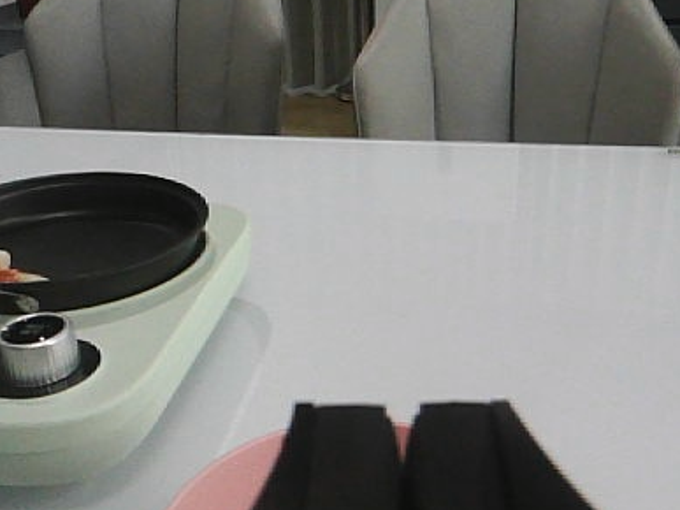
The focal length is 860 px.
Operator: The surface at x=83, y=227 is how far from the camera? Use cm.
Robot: 56.1 cm
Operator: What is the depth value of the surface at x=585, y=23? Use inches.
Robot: 49.6 in
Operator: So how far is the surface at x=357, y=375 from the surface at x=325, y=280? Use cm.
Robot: 12.9 cm
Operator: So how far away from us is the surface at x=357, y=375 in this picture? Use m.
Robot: 0.499 m
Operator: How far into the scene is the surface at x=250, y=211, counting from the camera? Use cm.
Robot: 73.9 cm
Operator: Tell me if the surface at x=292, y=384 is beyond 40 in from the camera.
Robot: Nope
